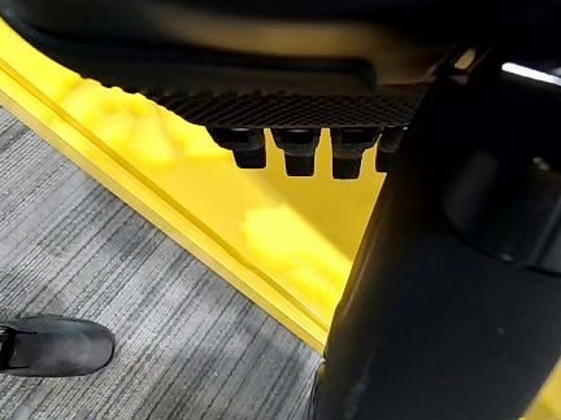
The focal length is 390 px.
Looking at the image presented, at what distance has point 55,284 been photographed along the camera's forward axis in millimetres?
533

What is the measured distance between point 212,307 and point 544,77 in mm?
569

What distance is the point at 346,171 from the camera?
172 millimetres

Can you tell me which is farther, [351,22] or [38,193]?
[38,193]

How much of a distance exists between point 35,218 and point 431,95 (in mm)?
582

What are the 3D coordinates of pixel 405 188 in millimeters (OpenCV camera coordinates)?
(24, -4, 73)

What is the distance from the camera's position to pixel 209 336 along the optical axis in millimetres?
576

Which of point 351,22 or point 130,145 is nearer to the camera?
point 351,22

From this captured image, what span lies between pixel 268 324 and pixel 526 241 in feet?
1.878

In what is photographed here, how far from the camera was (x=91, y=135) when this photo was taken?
13.47 inches

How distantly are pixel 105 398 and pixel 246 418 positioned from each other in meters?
0.184

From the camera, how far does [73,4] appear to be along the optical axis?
0.059 m

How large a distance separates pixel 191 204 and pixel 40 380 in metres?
0.321

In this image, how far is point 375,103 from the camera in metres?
0.080

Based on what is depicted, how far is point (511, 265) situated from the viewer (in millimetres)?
65

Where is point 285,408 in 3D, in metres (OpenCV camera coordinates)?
(0.006, 0.296, 0.588)

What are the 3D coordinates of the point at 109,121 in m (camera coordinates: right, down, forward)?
(-0.144, -0.075, 0.351)

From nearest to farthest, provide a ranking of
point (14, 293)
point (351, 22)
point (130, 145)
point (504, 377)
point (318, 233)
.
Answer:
point (351, 22) → point (504, 377) → point (130, 145) → point (318, 233) → point (14, 293)

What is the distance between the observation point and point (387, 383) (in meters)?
0.085

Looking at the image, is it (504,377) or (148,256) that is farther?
(148,256)

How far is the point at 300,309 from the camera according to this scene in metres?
0.411

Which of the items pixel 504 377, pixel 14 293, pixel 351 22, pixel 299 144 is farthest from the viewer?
pixel 14 293

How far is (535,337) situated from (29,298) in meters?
0.580
